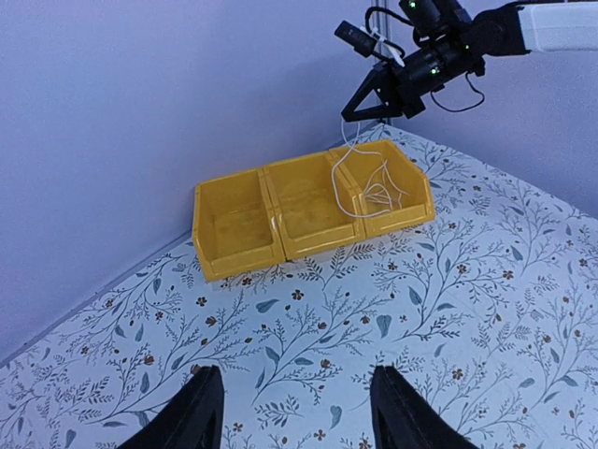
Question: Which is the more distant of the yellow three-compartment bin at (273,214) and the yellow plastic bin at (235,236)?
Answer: The yellow plastic bin.

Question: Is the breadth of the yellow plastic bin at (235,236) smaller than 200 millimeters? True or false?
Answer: True.

